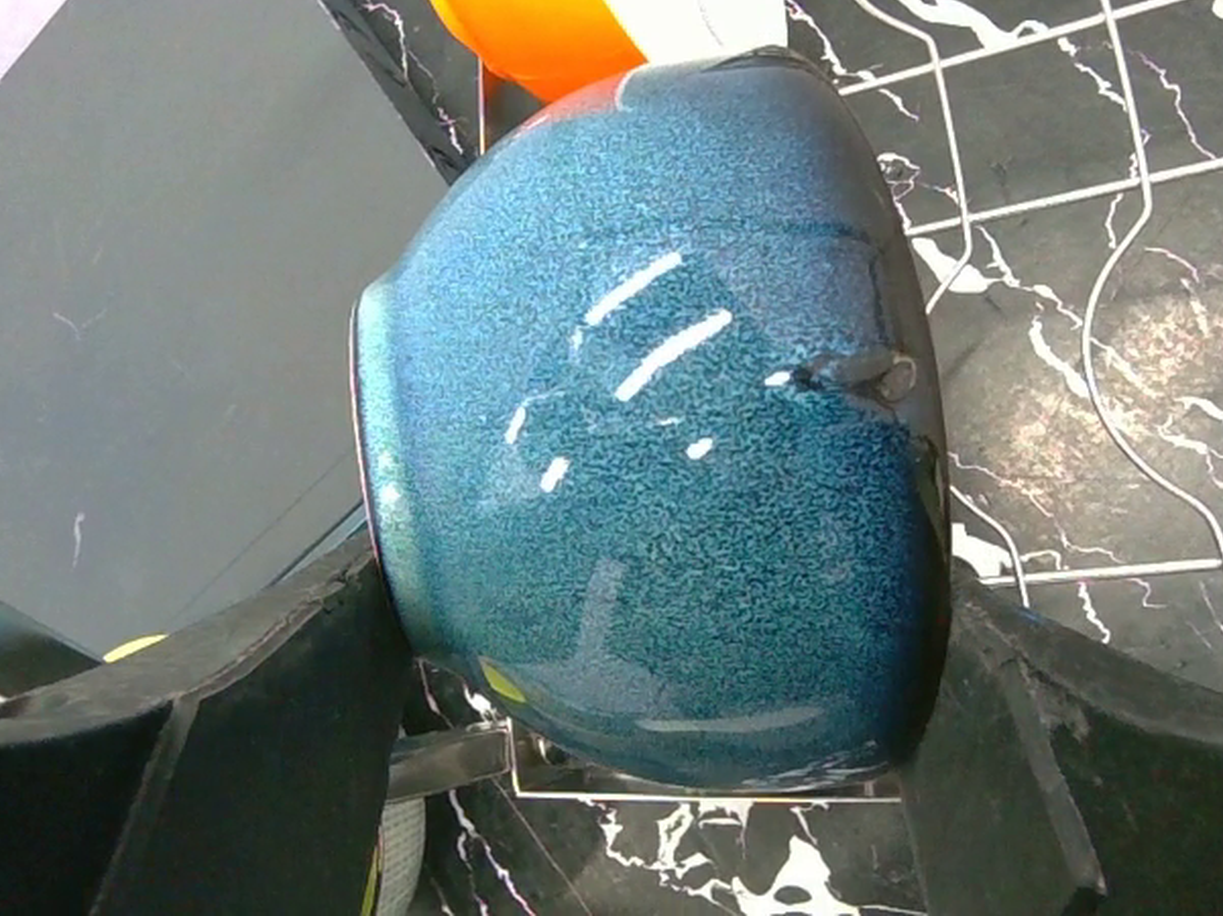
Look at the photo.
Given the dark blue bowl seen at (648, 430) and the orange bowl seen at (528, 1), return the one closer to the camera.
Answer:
dark blue bowl
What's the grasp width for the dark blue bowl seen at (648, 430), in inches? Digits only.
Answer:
2.7
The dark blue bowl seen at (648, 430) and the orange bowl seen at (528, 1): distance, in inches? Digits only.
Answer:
4.8
